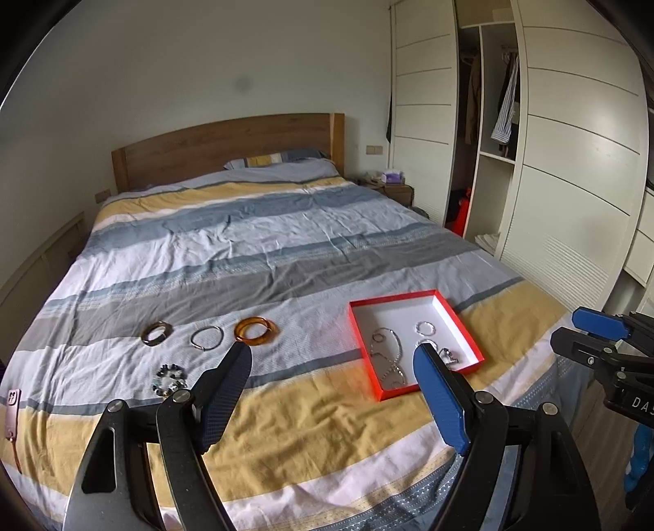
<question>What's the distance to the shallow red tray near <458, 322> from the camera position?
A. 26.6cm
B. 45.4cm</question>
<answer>B</answer>
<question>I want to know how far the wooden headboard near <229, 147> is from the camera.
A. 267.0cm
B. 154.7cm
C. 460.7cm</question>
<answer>B</answer>
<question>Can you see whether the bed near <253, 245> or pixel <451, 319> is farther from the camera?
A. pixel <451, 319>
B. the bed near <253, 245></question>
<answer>B</answer>
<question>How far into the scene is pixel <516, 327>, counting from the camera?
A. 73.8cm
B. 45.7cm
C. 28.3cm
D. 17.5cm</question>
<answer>B</answer>
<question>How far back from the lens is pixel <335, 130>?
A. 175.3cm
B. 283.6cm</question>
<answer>A</answer>
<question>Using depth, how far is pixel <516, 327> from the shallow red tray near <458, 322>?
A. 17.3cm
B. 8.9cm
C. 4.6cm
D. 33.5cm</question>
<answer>A</answer>
